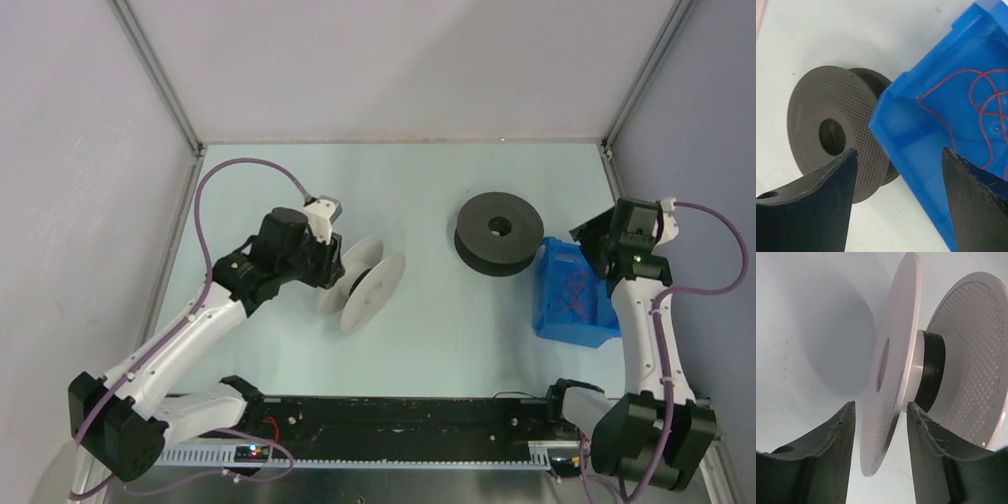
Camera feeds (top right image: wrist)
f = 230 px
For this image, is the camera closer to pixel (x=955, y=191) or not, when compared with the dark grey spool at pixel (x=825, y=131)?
Yes.
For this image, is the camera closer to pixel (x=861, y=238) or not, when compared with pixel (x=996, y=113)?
No.
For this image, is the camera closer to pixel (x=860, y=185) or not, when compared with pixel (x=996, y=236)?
No.
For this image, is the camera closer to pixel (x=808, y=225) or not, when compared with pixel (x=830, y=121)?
Yes.
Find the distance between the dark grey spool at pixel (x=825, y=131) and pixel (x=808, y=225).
My estimate is 287 mm.
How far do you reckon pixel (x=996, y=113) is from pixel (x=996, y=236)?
My estimate is 224 mm.
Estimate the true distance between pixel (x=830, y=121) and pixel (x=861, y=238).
Straight line: 237 mm.
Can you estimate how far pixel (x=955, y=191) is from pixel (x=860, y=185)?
216 mm
